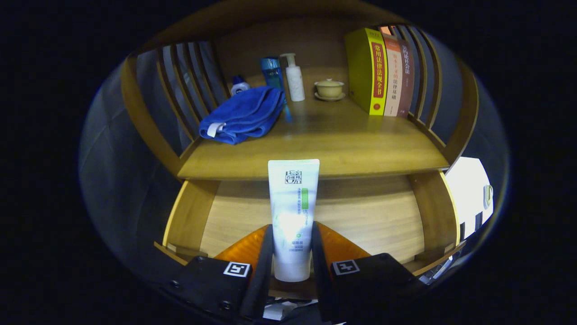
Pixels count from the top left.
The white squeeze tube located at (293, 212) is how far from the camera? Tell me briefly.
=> Looks like 11.8 centimetres.
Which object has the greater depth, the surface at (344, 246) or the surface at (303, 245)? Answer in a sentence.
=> The surface at (303, 245) is further away.
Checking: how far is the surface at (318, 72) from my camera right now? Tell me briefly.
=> 37.0 centimetres.
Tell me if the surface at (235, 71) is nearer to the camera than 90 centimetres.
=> Yes
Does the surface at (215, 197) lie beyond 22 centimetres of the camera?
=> Yes
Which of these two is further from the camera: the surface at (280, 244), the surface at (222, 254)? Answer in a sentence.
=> That would be the surface at (280, 244).
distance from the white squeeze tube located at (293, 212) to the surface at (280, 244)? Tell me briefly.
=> Approximately 3.8 centimetres.
